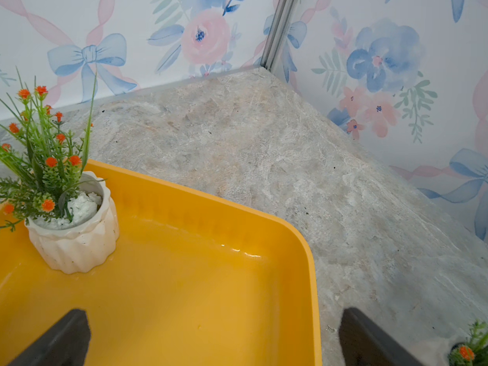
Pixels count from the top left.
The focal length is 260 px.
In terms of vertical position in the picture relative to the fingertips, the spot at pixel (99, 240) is further up.
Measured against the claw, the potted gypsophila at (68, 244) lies left.
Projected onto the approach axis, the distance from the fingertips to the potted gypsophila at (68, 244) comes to 147 mm.
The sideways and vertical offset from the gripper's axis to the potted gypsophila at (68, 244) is 152 mm to the left and 99 mm down.
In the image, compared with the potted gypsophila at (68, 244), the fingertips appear lower.
